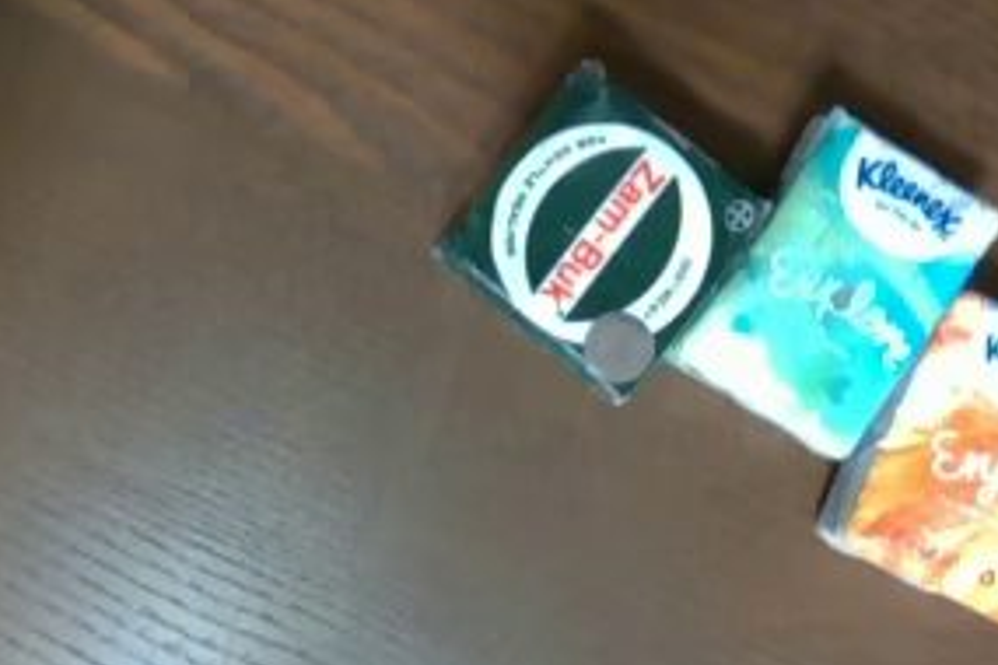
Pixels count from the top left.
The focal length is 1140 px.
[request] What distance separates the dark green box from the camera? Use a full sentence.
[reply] The photo places the dark green box at a depth of 11.2 in.
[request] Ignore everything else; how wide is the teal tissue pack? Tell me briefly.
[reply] Edge to edge, the teal tissue pack spans 1.9 in.
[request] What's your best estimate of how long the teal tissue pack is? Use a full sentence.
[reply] The span of the teal tissue pack along its longest direction is 2.9 in.
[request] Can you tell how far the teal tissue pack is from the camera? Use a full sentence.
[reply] Along the camera's viewing axis, the teal tissue pack is 11.0 in out.
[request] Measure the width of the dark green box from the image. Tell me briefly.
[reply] The dark green box has a width of 2.4 in.
